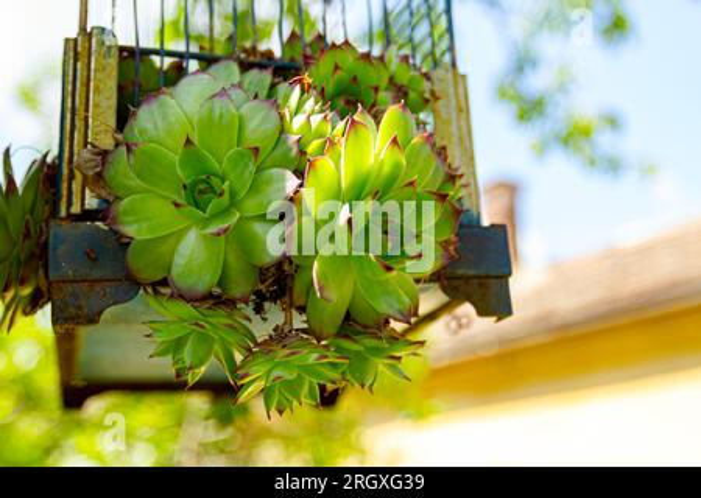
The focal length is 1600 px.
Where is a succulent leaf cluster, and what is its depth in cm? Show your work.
Position in the image: (226, 224)
Endpoints: (267, 408), (307, 44)
Apparent size = sqrt((307 - 267)^2 + (408 - 44)^2) = 366 px
Real size: about 15.3 cm
Distance from the camera = focal length * real size / apparent size = 1600 * 15.3 / 366 = 66.9 cm
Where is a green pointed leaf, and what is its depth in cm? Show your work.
Position in the image: (153, 217)
Endpoints: (114, 215), (203, 218)
Apparent size = sqrt((203 - 114)^2 + (218 - 215)^2) = 89 px
Real size: about 3.7 cm
Distance from the camera = focal length * real size / apparent size = 1600 * 3.7 / 89 = 66.5 cm
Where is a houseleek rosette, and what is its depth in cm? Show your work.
Position in the image: (203, 182)
Endpoints: (181, 294), (228, 61)
Apparent size = sqrt((228 - 181)^2 + (294 - 61)^2) = 238 px
Real size: about 9.9 cm
Distance from the camera = focal length * real size / apparent size = 1600 * 9.9 / 238 = 66.6 cm
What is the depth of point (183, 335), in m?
0.683
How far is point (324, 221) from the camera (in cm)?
64.4
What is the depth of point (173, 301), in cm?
66.2
